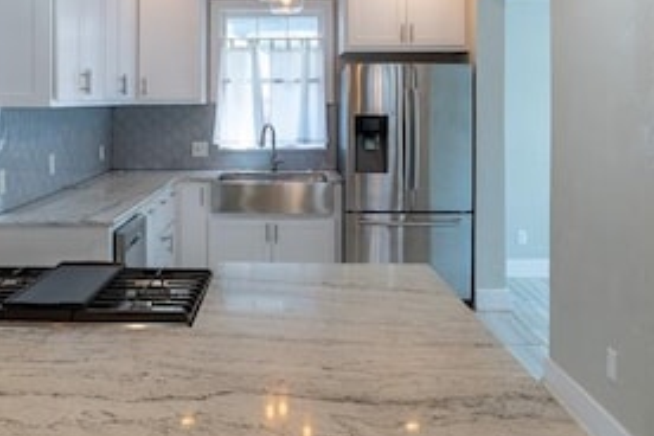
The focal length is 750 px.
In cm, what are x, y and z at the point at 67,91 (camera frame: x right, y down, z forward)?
(-114, -56, 318)

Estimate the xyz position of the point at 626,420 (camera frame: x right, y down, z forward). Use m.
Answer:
(1.11, 0.74, 3.02)

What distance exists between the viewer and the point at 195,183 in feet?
15.2

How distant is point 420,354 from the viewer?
58.5 inches

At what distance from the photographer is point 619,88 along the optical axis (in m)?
2.90

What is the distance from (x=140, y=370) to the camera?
1360mm

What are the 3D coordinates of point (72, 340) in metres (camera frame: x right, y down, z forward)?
(-0.51, 0.24, 1.52)

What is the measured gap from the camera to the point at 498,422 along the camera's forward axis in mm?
1204

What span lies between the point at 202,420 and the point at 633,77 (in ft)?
7.31

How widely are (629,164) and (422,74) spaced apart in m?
1.96

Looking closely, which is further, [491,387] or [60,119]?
[60,119]

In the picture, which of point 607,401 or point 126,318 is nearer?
point 126,318

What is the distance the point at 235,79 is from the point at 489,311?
7.51 ft

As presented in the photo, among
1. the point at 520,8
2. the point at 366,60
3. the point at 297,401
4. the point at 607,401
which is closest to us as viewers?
the point at 297,401

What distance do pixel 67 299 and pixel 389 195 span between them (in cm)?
324

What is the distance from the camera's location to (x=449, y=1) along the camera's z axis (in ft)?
15.8

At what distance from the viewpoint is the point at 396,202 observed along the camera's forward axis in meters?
4.74

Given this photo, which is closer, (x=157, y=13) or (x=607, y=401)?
(x=607, y=401)

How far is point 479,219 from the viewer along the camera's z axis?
4.85m

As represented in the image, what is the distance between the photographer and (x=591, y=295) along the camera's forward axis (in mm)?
3277

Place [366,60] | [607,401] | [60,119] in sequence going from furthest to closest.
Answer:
[366,60]
[60,119]
[607,401]

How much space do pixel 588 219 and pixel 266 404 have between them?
236 cm

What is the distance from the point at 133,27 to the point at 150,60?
0.25 metres
